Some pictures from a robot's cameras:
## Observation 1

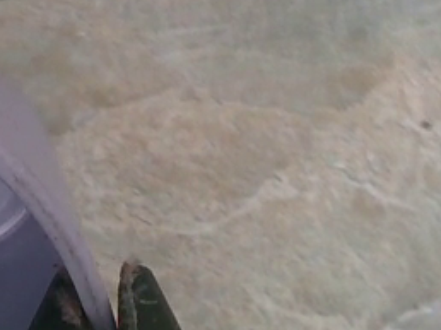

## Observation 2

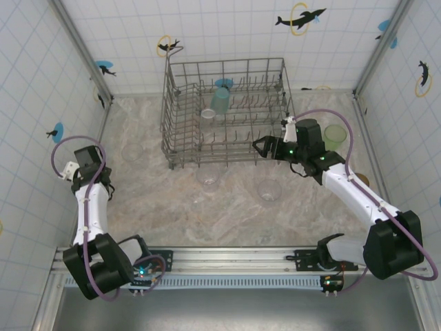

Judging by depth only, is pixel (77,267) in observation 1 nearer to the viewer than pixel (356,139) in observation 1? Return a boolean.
True
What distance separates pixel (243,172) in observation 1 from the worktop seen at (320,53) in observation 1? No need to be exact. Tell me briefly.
I get 6 cm.
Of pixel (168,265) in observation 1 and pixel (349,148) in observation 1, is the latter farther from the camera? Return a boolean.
True
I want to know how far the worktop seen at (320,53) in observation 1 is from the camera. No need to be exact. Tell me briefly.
That's 27 cm.
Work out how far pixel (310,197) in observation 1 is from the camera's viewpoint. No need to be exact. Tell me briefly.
Roughly 26 cm from the viewpoint.
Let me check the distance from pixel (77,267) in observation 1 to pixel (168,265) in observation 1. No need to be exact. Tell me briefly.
Around 16 cm, point to point.
